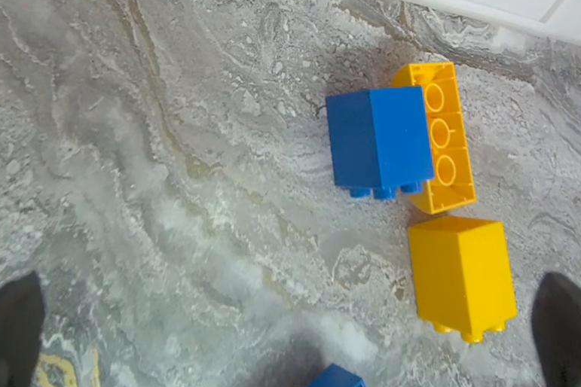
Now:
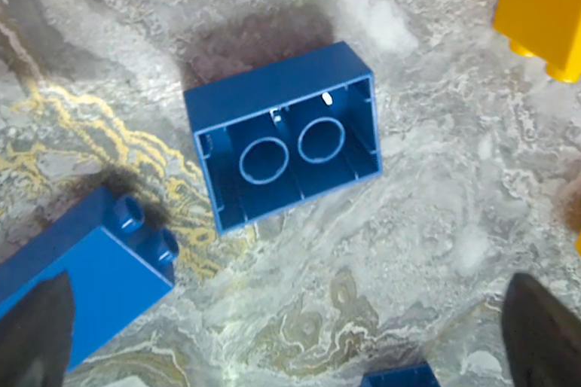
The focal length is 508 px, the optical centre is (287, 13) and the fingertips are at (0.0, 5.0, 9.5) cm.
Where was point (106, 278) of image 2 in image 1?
out of view
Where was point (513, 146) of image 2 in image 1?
out of view
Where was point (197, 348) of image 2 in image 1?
out of view
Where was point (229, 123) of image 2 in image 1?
out of view
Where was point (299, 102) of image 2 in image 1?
out of view
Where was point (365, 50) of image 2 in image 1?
[346, 365]
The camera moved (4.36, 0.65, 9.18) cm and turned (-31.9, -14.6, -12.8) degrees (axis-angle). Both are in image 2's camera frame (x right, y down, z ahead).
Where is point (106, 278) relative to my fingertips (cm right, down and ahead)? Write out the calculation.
Match in image 1: out of view, so can't triangulate
Depth ≈ 13.8 cm
Right of the camera ≈ -4.9 cm
Down from the camera ≈ 6.8 cm
From the fingertips = (right, down, depth) - fingertips = (-4.9, 6.8, 13.8) - (0.0, 5.0, 9.5) = (-4.9, 1.8, 4.3) cm
Between the fingers? no
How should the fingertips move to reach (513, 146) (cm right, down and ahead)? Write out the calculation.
Match in image 1: out of view, so can't triangulate
Depth ≈ 19.1 cm
Right of the camera ≈ 8.5 cm
Down from the camera ≈ 4.7 cm
From the fingertips = (right, down, depth) - fingertips = (8.5, 4.7, 19.1) - (0.0, 5.0, 9.5) = (8.5, -0.3, 9.6) cm
Between the fingers? no
